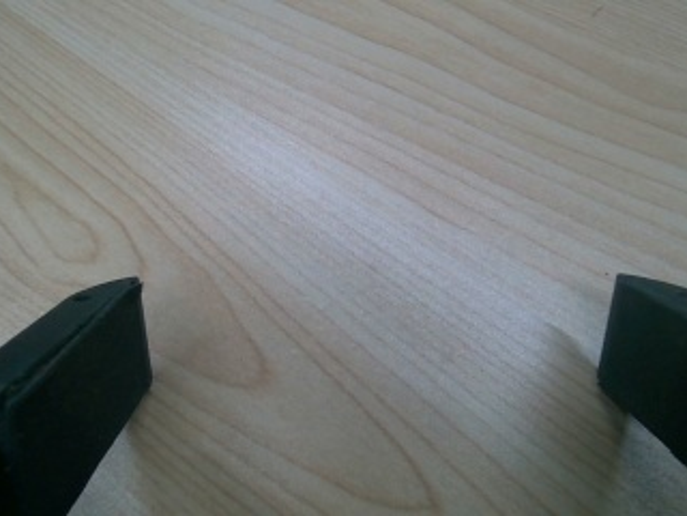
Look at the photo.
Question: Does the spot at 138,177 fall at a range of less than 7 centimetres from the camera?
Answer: no

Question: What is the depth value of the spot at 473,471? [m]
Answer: 0.114

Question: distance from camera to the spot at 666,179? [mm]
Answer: 146

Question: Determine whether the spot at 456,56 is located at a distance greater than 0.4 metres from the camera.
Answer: no

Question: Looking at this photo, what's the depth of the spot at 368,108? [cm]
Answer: 15.6

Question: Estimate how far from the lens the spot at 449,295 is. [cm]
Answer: 13.1

